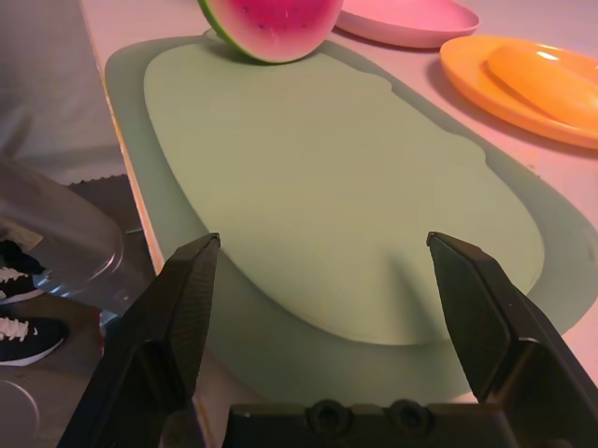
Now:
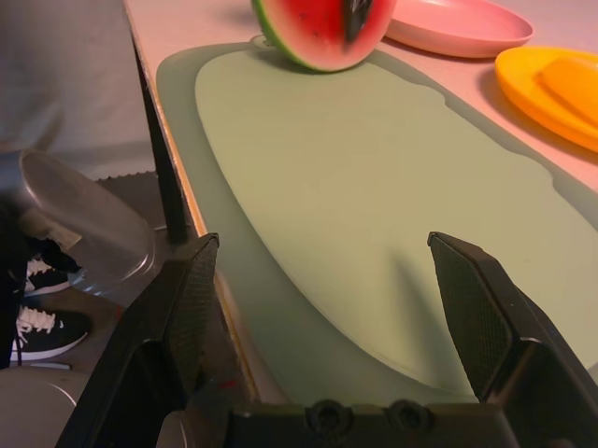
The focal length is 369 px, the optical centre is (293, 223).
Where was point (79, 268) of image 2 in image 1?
[44, 269]
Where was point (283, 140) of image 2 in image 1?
[229, 128]
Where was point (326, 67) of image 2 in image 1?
[277, 59]
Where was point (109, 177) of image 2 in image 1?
[82, 181]
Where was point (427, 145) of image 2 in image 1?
[370, 129]
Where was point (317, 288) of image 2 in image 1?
[252, 263]
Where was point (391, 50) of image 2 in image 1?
[341, 40]
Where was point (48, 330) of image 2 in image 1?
[21, 338]
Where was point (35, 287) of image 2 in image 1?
[7, 296]
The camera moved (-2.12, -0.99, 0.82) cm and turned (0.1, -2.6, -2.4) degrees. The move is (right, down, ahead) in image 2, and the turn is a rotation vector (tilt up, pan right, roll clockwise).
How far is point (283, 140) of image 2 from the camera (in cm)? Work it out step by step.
Match in image 1: (229, 128)
Lens distortion: small
Without the rotation = (229, 128) rotated by (-0.1, 2.6, 2.4) degrees = (250, 127)
Disparity in x = 250 - 283 = -33 px
Pixels from centre = 250 - 293 = -43 px
Depth = (focal length * move right - pixels from centre * move ahead) / disparity = (369 * (-2.12) - (-43) * 0.82) / (-33) = (-782.28 - (-35.26)) / (-33) = -747.02 / (-33) = 22.6 cm
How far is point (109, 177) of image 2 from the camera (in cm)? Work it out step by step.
Match in image 1: (82, 181)
Lens distortion: small
Without the rotation = (82, 181) rotated by (-0.1, 2.6, 2.4) degrees = (106, 174)
Disparity in x = 106 - 109 = -3 px, too small to triangulate
Depth ≈ 124.0 cm
